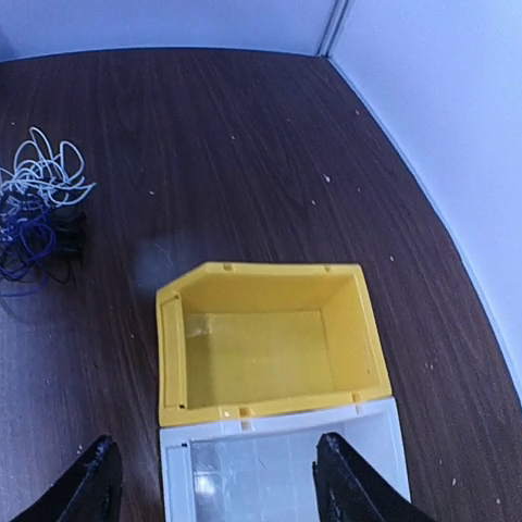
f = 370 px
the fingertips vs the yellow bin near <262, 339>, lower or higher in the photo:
lower
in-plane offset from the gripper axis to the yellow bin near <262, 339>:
5 centimetres to the right, 12 centimetres down
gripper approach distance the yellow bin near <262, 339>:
22 centimetres
